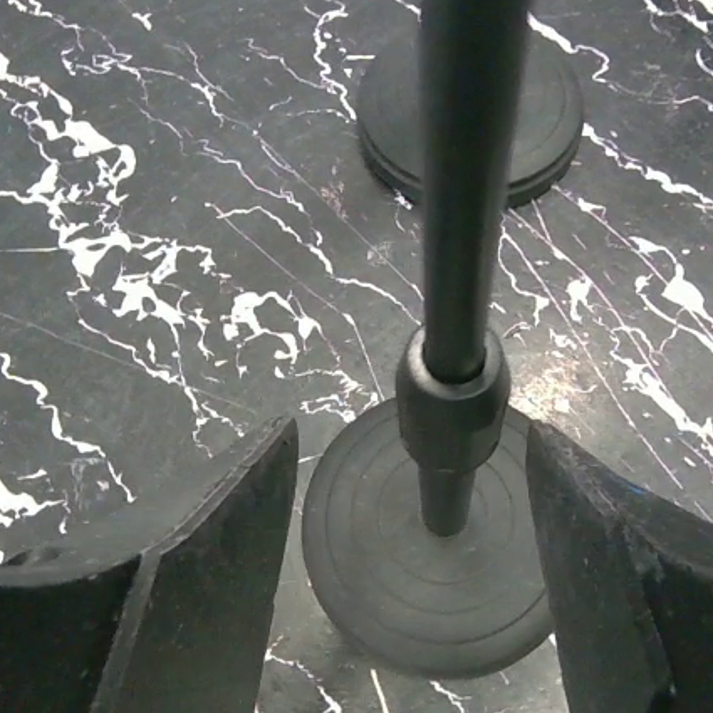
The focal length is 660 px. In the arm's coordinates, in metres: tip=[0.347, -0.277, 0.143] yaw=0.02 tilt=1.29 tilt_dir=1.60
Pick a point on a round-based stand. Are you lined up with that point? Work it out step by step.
Round-based stand: at (437, 606)
Spot straight below the gripper: (412, 527)
Gap right in the image ≈ 0.009 m
Gap up in the image ≈ -0.029 m
Image right, in the arm's axes = (cos(yaw), sin(yaw)) = (cos(0.02), sin(0.02)) = (1.000, 0.020)
Image up, in the arm's axes = (-sin(yaw), cos(yaw)) = (-0.020, 1.000)
Move = gap right · image right + gap up · image up = 0.009 · (1.000, 0.020) + (-0.029) · (-0.020, 1.000) = (0.010, -0.029) m
Target = tip + move = (0.347, -0.277) + (0.010, -0.029) = (0.357, -0.306) m
Distance to move = √(0.010² + (-0.029)²) = 0.031 m
Lined up (within 0.02 m)? 0.031 ≥ 0.02, so no
